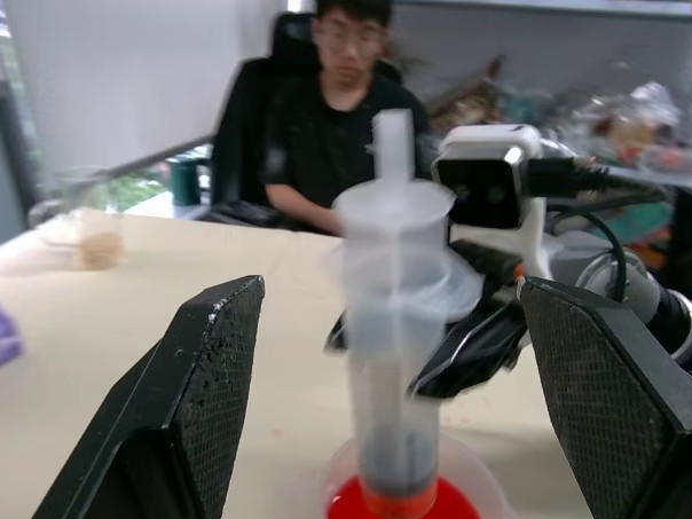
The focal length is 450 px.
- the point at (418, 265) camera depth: 14.0 centimetres
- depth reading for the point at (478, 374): 15.6 centimetres
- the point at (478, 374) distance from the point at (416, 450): 6.1 centimetres
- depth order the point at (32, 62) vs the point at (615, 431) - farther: The point at (32, 62)
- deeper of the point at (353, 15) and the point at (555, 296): The point at (353, 15)
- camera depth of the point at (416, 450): 19.6 centimetres
